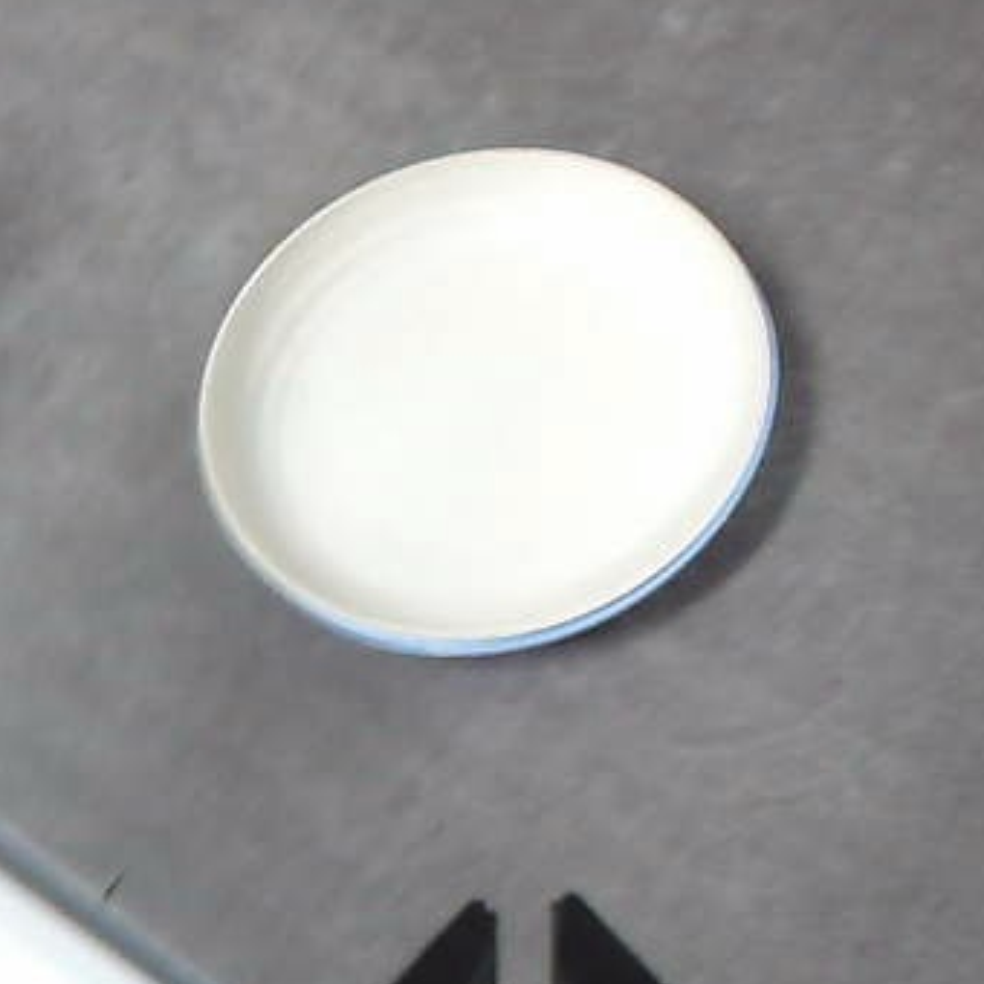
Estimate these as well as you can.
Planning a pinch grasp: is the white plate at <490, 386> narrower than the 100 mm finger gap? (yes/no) no
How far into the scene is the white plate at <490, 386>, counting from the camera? about 19.0 in
